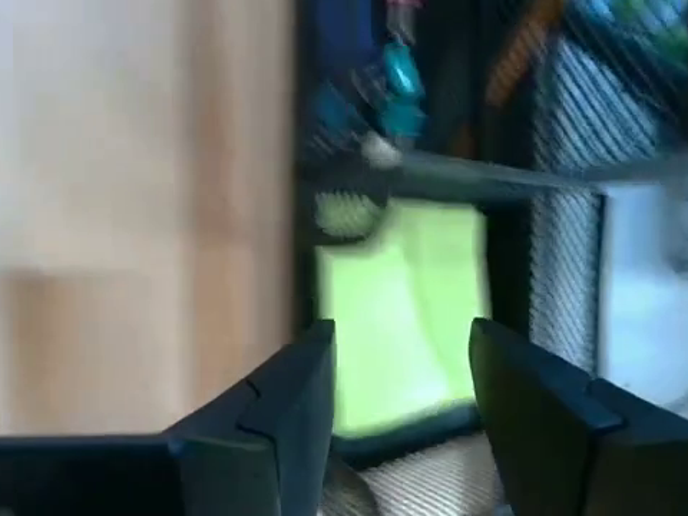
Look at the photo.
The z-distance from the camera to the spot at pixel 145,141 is 12.9 centimeters.
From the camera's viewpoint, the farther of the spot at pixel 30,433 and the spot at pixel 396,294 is the spot at pixel 396,294.
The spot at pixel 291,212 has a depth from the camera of 15.6 centimeters.
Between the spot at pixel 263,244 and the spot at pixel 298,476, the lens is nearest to the spot at pixel 298,476.
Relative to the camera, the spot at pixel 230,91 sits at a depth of 14.2 centimeters.
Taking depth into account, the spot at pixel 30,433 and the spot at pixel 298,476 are 8.4 centimeters apart.
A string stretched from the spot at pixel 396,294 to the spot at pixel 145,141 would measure 10.3 centimeters.
